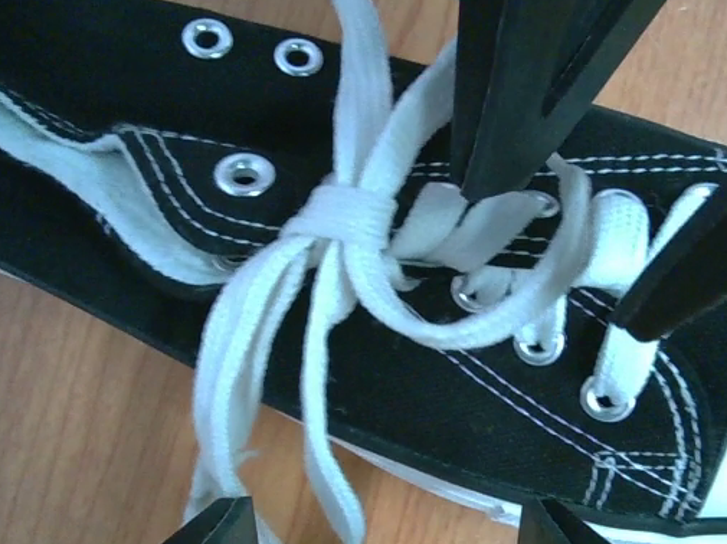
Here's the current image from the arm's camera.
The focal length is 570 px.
> hey, quick one: which side does the shoe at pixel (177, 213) need to scoot toward to be centred horizontally in the picture?
right
> Are the robot's fingers to the left of the metal eyelet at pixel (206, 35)? (yes/no)
no
> Will the fingertips stop short of the metal eyelet if the gripper is pushed forward 8.3cm? (yes/no)
no
> vertically in the picture, does the shoe go down or up to reach the metal eyelet?
up
